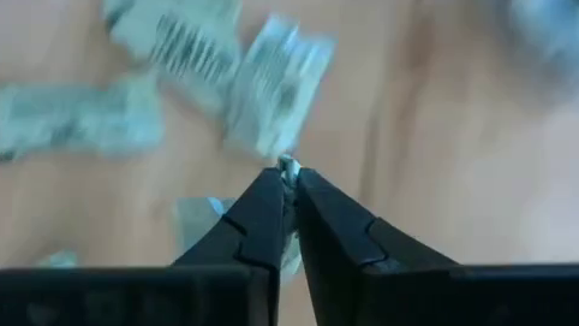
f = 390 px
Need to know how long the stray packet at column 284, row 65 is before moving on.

Approximately 52 millimetres

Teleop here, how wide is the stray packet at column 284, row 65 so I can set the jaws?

Approximately 31 millimetres

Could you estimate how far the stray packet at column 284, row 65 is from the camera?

Approximately 153 millimetres

